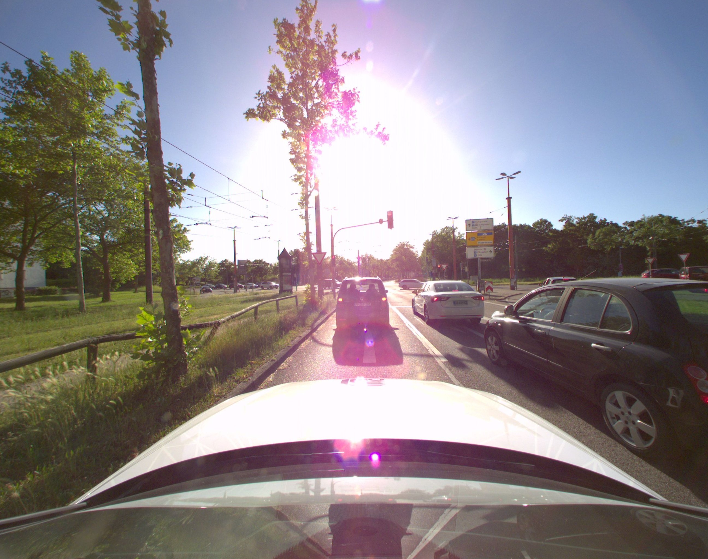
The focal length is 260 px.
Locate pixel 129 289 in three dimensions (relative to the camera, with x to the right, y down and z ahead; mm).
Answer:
(-43708, 2146, 50553)

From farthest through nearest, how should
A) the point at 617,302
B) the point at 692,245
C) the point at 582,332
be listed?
the point at 692,245 → the point at 582,332 → the point at 617,302

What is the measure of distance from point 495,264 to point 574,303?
69.0 meters

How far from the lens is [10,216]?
22187 millimetres

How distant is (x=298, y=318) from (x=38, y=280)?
180 feet

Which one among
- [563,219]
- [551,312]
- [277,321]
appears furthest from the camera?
[563,219]

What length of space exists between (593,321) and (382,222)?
14606mm

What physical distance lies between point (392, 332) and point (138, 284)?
2590 inches

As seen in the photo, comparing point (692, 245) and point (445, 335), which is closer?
point (445, 335)

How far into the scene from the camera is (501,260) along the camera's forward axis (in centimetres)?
6381

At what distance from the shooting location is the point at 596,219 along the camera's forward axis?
60559mm

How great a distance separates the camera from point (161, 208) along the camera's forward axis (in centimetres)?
359

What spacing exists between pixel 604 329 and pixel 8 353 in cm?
1060

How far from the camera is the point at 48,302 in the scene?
2809 centimetres

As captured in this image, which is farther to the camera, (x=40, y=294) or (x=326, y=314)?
(x=40, y=294)

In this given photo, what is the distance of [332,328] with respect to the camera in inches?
329

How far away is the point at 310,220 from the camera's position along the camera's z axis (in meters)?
12.5

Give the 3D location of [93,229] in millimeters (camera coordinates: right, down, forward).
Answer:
(-23776, -4290, 23683)

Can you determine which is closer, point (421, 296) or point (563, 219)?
point (421, 296)

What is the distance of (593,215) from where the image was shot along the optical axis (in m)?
60.9

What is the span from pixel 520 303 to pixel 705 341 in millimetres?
2146

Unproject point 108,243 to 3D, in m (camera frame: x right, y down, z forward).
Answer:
(-28.94, -3.91, 30.59)

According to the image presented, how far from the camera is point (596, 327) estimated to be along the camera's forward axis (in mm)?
3156
